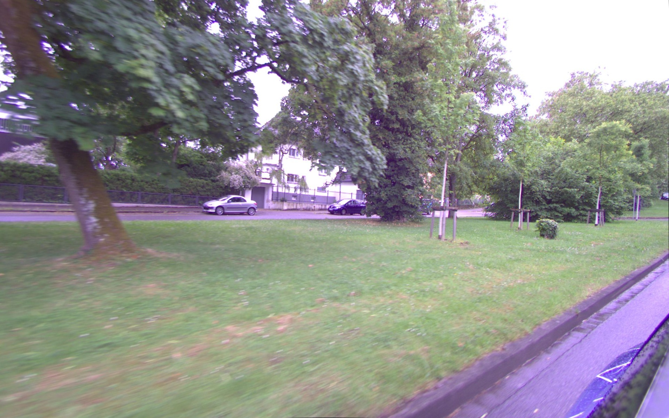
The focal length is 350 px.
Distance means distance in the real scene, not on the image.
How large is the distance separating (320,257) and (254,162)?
1204 inches

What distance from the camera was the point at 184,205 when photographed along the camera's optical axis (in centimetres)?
2662

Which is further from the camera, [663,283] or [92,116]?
[663,283]

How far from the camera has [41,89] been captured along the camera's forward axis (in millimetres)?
4602

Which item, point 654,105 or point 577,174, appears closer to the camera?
point 577,174

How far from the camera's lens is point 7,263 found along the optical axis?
5.44m

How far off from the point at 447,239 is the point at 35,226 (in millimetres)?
12562

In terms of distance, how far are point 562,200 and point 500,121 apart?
7.81 m

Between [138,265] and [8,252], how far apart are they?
306 cm

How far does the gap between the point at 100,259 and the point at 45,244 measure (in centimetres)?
310

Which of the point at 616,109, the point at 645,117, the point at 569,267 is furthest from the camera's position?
the point at 616,109

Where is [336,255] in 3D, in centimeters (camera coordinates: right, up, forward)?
(15, -108, 775)

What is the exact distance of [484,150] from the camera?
27.7 m

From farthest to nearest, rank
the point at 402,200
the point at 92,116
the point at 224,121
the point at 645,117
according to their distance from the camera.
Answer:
the point at 645,117 > the point at 402,200 > the point at 224,121 > the point at 92,116

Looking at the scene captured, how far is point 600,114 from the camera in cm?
3833

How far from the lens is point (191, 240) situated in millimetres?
8912

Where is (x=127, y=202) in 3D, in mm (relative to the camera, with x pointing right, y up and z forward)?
(-14092, 199, 23989)

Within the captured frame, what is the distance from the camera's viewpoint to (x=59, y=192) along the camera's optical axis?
21.5 m

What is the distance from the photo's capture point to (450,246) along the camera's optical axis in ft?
32.2

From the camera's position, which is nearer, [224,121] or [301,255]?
[224,121]

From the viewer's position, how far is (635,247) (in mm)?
11000

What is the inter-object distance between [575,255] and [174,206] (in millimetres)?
24912

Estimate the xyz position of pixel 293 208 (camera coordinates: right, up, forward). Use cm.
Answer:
(-361, -29, 3381)
